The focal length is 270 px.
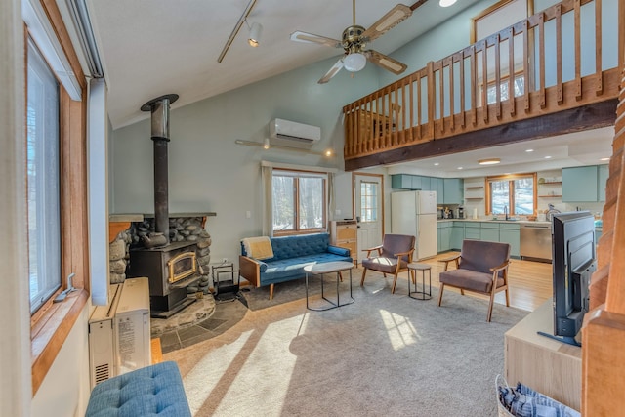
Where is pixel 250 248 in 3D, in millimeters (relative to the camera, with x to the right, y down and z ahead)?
(-942, 608, 4113)

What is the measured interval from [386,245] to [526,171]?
3.90m

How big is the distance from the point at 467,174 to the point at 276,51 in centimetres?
551

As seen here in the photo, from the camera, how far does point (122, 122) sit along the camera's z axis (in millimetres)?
3355

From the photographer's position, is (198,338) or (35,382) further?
(198,338)

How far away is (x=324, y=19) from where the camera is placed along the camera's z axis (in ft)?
10.6

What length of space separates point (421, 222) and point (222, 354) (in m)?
4.83

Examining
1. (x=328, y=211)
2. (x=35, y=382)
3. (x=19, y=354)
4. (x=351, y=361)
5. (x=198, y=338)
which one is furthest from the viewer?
(x=328, y=211)

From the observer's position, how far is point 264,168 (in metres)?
4.67

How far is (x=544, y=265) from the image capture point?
17.3ft

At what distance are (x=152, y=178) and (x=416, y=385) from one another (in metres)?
3.83

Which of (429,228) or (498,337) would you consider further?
(429,228)

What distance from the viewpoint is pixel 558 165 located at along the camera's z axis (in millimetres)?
5273

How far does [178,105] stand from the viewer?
382 cm

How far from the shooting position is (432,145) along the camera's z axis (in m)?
3.82

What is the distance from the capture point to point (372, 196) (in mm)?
6293

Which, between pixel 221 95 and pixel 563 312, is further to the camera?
pixel 221 95

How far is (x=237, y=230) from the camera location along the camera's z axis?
4434 mm

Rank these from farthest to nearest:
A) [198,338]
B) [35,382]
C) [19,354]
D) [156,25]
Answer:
[198,338]
[156,25]
[35,382]
[19,354]

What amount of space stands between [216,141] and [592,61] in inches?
222

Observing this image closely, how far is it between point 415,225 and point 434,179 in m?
1.60

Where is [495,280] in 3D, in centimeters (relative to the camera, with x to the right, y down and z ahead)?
(202, 80, 299)

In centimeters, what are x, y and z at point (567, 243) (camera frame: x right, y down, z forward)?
(120, 17, 128)
